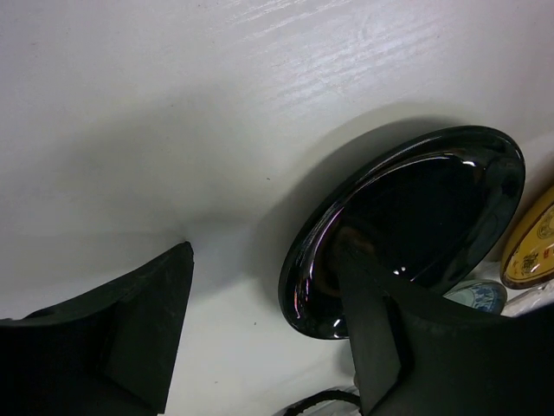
Give me the depth of pixel (376, 186).
1. 27.4 cm
2. 48.7 cm
3. 15.4 cm
3. 15.4 cm
From this vantage point, how far off is pixel (210, 84)?
1. 28.4 cm
2. 17.7 cm
3. 11.1 cm
4. 45.5 cm
3. 11.1 cm
How far is pixel (242, 370) from where the picture was taken?
1. 23.7 cm
2. 38.8 cm
3. 14.4 cm
4. 8.8 cm
1. 23.7 cm
dist pixel (216, 104) to pixel (376, 186)?
1. 4.7 cm
2. 8.0 cm
2. 8.0 cm
What is the distance between the camera and pixel (153, 191)?
1. 12.7 cm
2. 6.9 cm
3. 3.7 cm
4. 2.0 cm
1. 12.7 cm
Which is the far one, pixel (382, 250) or pixel (27, 187)?
1. pixel (382, 250)
2. pixel (27, 187)
1. pixel (382, 250)
From where this photo was taken, how far away is pixel (216, 104)?
1. 11.5 cm
2. 5.4 cm
1. 11.5 cm
